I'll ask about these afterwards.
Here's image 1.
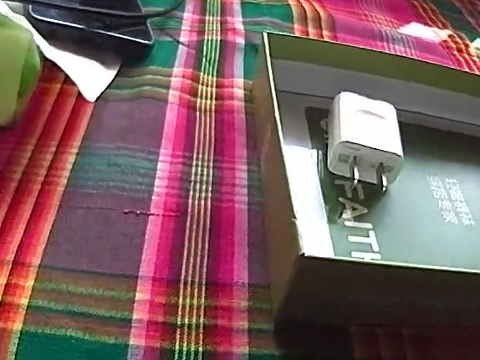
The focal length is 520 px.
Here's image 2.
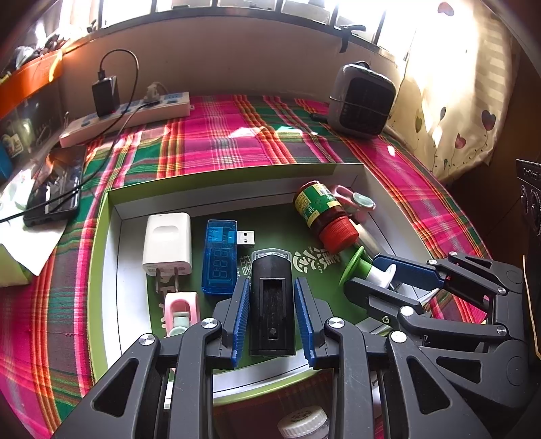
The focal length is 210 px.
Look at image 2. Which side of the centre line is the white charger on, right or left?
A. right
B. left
B. left
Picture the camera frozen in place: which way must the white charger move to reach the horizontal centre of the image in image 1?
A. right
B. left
B. left
